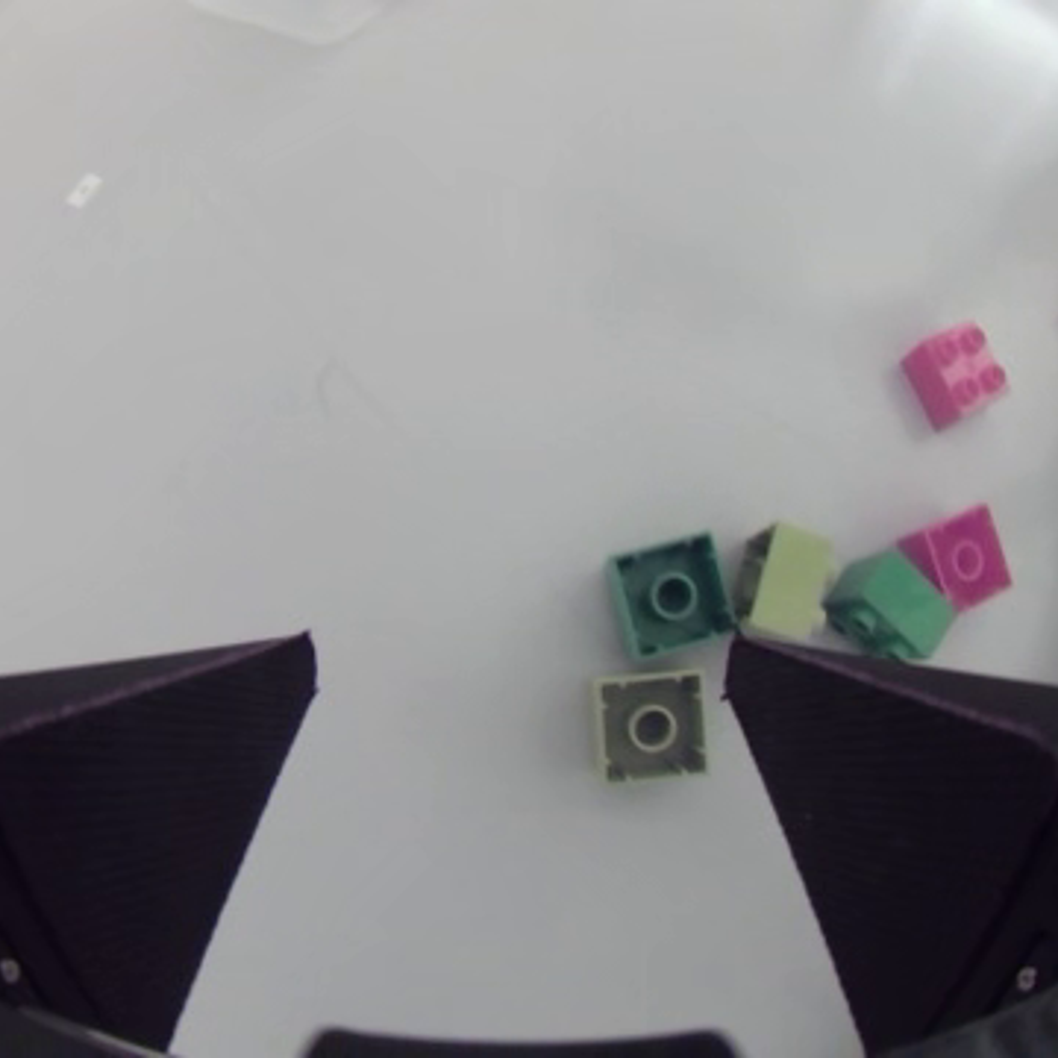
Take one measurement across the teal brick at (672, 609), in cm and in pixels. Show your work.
Real size ~ 2.9 cm
Edges: (656, 548), (682, 644)
Apparent size = sqrt((682 - 656)**2 + (644 - 548)**2) = 99 px
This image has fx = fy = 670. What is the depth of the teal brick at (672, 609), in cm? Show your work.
Distance = focal length * real size / apparent size = 670 * 2.9 / 99 = 19.6 cm
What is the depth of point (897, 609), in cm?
17.2
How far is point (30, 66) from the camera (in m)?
0.30
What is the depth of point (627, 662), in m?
0.20
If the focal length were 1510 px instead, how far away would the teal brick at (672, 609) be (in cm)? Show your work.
Distance = focal length * real size / apparent size = 1510 * 2.9 / 99 = 44.2 cm
